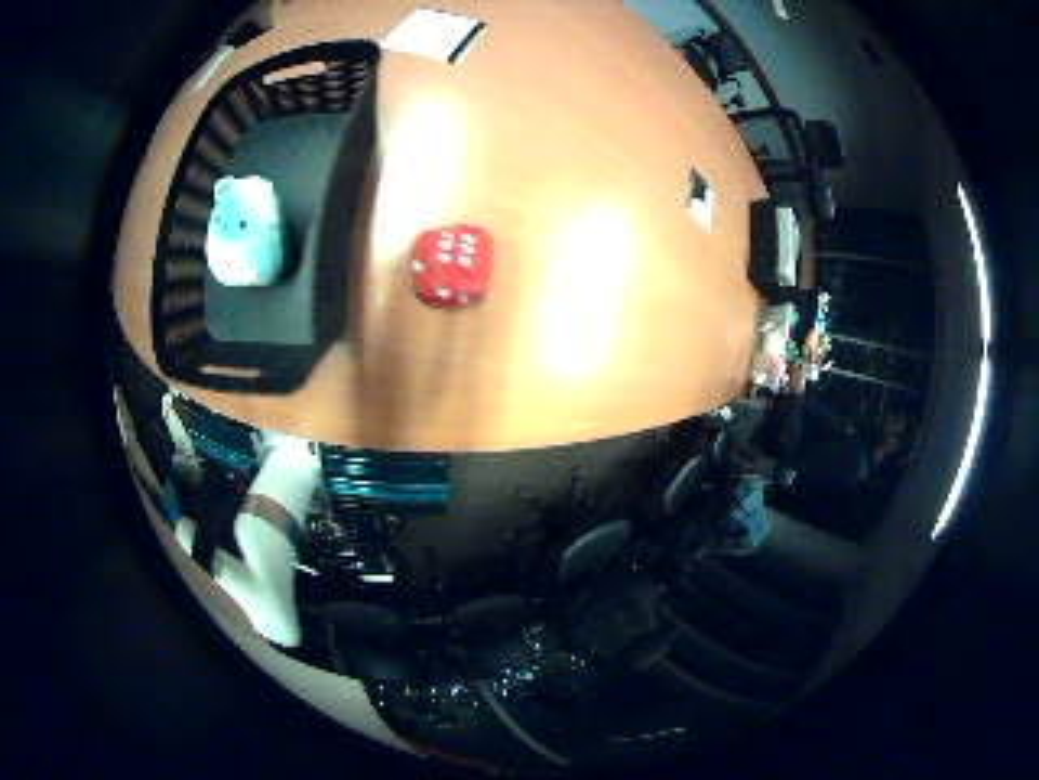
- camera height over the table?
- 355 mm
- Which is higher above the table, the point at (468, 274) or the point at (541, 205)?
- the point at (468, 274)
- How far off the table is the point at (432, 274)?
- 49 mm
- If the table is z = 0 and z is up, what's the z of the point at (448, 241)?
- 49 mm
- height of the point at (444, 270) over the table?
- 53 mm
